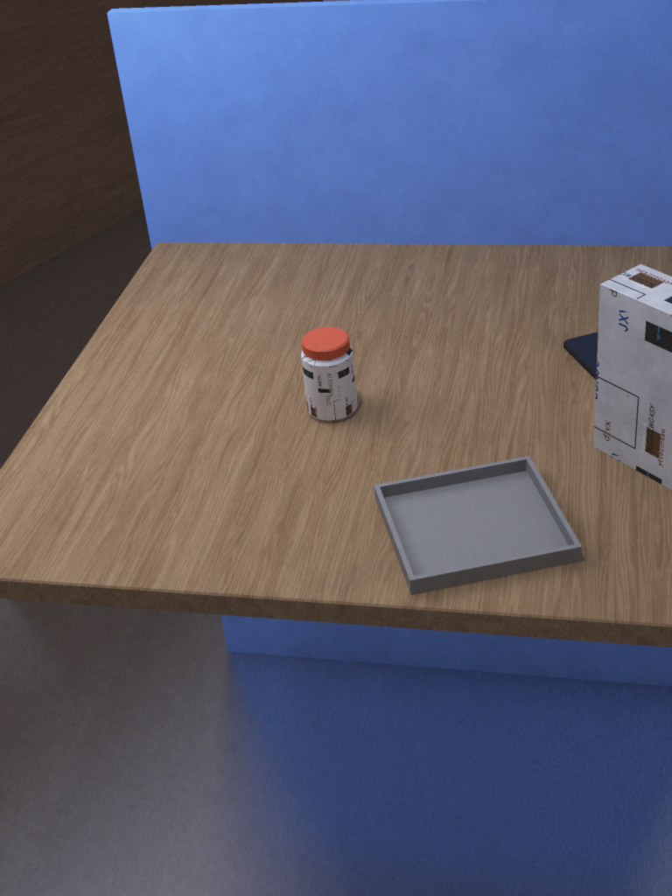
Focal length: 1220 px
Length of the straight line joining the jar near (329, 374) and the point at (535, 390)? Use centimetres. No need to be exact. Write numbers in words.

twenty-six centimetres

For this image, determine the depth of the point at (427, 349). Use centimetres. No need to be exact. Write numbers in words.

one hundred fifty-nine centimetres

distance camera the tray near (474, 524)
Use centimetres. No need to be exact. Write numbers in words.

one hundred twenty-eight centimetres

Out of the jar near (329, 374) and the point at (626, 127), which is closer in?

the jar near (329, 374)

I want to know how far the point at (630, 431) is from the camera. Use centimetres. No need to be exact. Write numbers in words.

one hundred thirty-two centimetres

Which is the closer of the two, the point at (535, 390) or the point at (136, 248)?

the point at (535, 390)

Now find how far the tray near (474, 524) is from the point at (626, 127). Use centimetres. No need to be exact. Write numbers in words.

seventy centimetres

